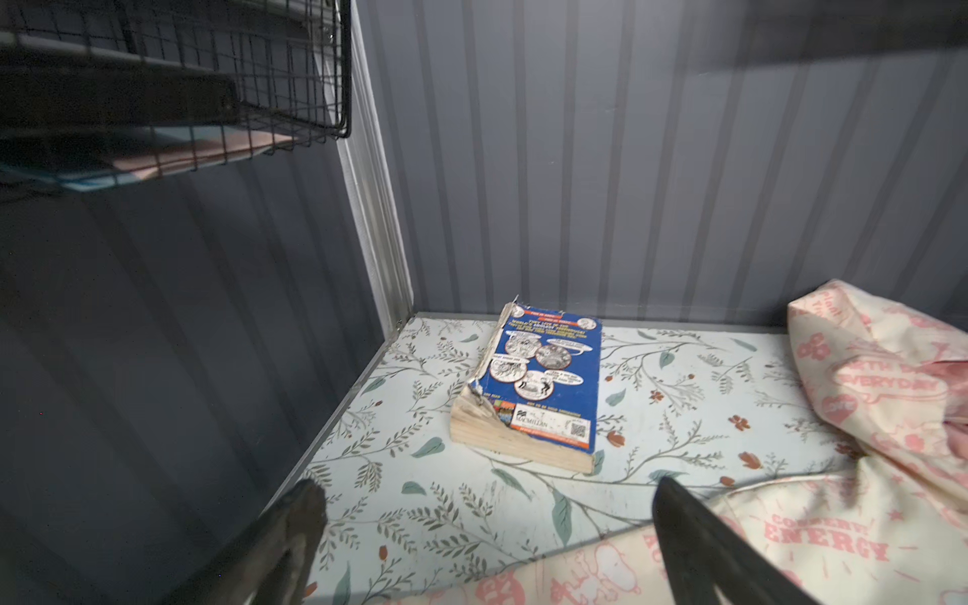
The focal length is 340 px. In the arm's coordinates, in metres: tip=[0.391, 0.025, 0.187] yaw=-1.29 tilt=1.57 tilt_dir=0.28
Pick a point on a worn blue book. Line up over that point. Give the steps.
Worn blue book: at (539, 387)
Going straight down, the gripper lands: below the image
Gap right in the image ≈ 0.043 m
Gap up in the image ≈ 0.201 m
Image right, in the arm's axes = (cos(yaw), sin(yaw)) = (cos(-1.29), sin(-1.29)) = (0.277, -0.961)
Image up, in the arm's axes = (-sin(yaw), cos(yaw)) = (0.961, 0.277)
Move = gap right × image right + gap up × image up = 0.043 × (0.277, -0.961) + 0.201 × (0.961, 0.277) = (0.205, 0.014) m
New position = tip + move = (0.391, 0.025) + (0.205, 0.014) = (0.596, 0.039) m
Length of the move = √(0.205² + 0.014²) = 0.205 m
Lined up already (within 0.02 m)? 0.205 ≥ 0.02, so no
